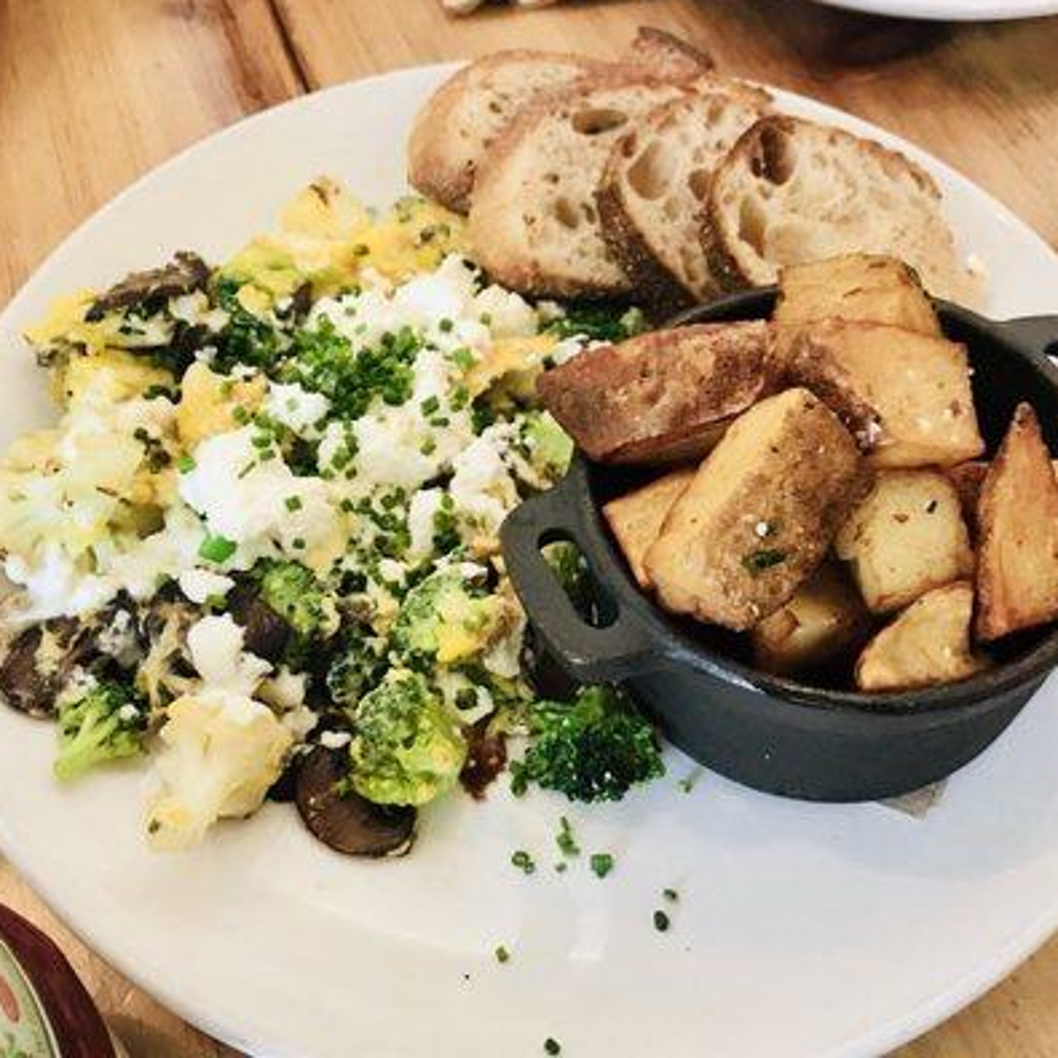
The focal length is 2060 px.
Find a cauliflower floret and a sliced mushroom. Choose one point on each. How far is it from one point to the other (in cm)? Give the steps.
Cauliflower floret: at (215, 740), depth ≈ 40.7 cm
Sliced mushroom: at (57, 649), depth ≈ 43.2 cm
Offset across the image ≈ 4.1 cm
Depth offset = 43.2 − 40.7 = 2.5 cm
Total distance = √(offset across the image² + depth offset²) = √(4.1² + 2.5²) = 4.8 cm
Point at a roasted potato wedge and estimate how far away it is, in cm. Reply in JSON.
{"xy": [662, 392], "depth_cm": 40.0}
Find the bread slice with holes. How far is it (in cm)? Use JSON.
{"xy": [823, 207], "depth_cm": 49.1}
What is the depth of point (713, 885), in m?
0.413
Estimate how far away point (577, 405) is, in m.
0.405
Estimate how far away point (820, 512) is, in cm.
38.5
